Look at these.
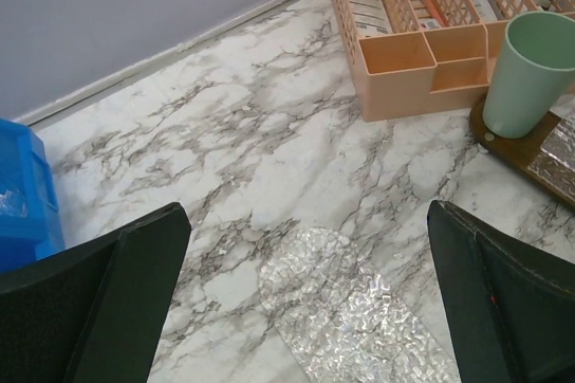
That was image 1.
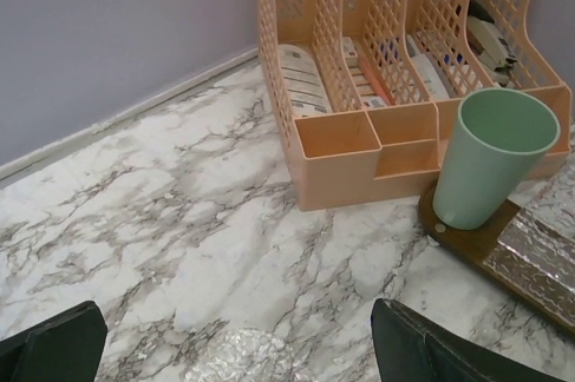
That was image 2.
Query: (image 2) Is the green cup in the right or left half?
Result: right
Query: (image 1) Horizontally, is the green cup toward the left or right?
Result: right
